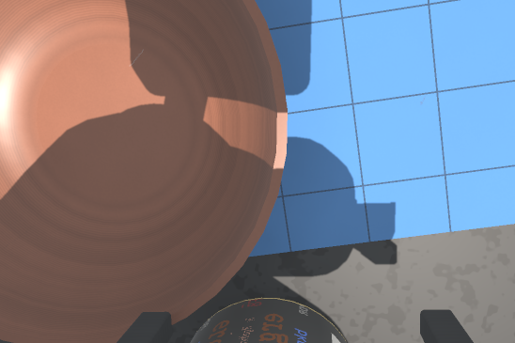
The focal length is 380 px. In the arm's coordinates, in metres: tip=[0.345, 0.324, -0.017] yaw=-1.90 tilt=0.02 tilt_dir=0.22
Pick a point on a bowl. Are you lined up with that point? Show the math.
Bowl: at (129, 135)
Spot straight below the gripper: (300, 270)
Offset right in the picture ~ -0.065 m
Offset up in the picture ~ 0.057 m
Picture right, in the arm's axes = (cos(yaw), sin(yaw)) = (cos(-1.90), sin(-1.90)) = (-0.323, -0.946)
Picture up, in the arm's axes = (-sin(yaw), cos(yaw)) = (0.946, -0.323)
Move = offset right * picture right + offset up * picture up = -0.065 * (-0.323, -0.946) + 0.057 * (0.946, -0.323) = (0.075, 0.043) m
New position = tip + move = (0.345, 0.324) + (0.075, 0.043) = (0.420, 0.367) m
Length of the move = sqrt(0.075**2 + 0.043**2) = 0.086 m
Lined up (within 0.02 m)? 0.086 >= 0.02, so no
